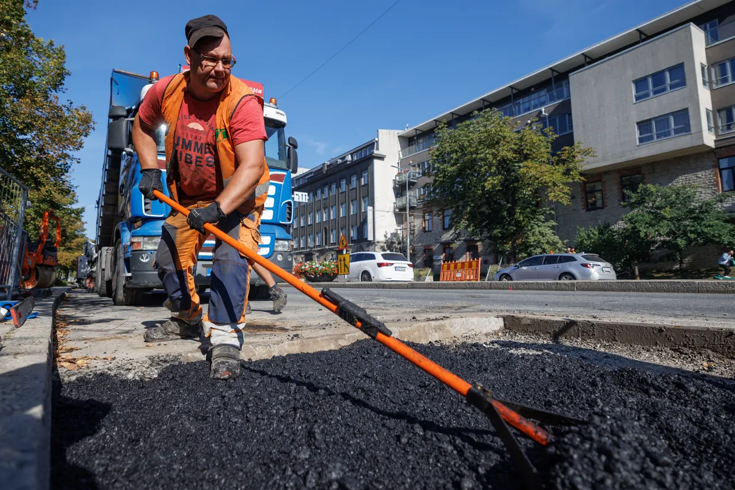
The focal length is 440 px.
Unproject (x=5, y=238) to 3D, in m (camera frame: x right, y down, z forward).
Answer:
(-5.07, -0.09, 6.23)

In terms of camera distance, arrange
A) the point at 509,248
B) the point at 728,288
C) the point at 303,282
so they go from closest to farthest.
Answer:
the point at 303,282
the point at 728,288
the point at 509,248

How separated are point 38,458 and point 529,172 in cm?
2564

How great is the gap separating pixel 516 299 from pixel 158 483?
27.7 feet

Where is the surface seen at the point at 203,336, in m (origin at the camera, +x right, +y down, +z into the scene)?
(-1.31, 0.73, 3.51)

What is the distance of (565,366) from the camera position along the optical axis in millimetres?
2581

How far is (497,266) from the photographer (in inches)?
931

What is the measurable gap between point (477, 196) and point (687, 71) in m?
11.8

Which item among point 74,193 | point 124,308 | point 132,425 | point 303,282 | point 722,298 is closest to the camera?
point 132,425

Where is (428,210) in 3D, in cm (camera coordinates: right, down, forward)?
(535, -294, 3876)

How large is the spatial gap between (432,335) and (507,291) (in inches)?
385

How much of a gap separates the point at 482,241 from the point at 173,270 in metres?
28.2

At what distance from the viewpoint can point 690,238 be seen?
776 inches

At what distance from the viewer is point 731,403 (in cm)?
188

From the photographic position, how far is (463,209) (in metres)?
27.6

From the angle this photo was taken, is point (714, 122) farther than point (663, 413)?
Yes

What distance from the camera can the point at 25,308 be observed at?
3503 millimetres

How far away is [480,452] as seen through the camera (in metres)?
1.49

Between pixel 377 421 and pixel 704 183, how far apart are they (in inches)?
1038

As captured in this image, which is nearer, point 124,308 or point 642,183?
point 124,308

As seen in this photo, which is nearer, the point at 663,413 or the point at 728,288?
the point at 663,413

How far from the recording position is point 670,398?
78.5 inches

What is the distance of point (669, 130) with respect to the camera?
22.9m
